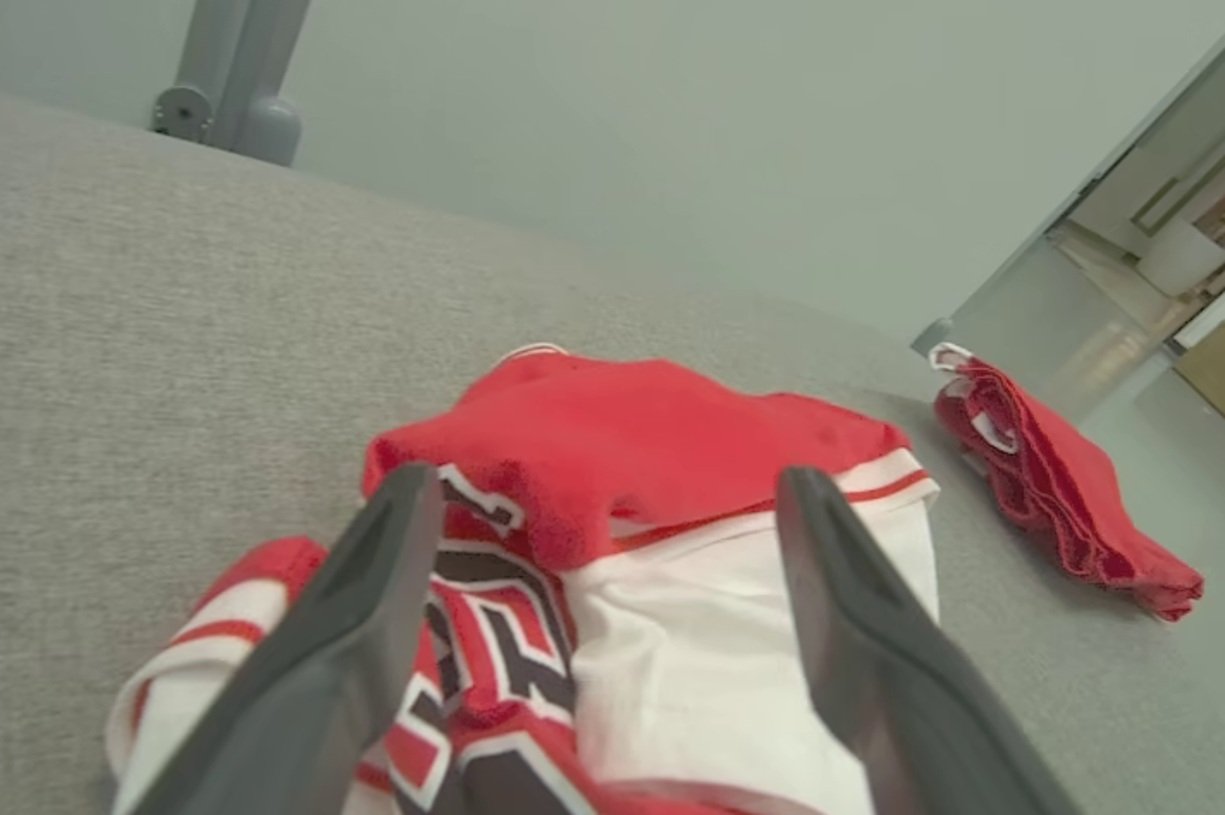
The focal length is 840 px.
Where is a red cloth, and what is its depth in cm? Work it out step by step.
Position in the image: (1053, 482)
Edge pixels: (950, 388), (1190, 608)
Apparent span = √((1190 − 950)² + (608 − 388)²) = 326 px
Physical span ≈ 16.3 cm
Distance = focal length × physical span ÷ apparent span = 840 × 16.3 ÷ 326 = 42.0 cm
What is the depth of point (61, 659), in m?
0.146
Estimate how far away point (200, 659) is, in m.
0.119
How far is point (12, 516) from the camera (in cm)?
15.7
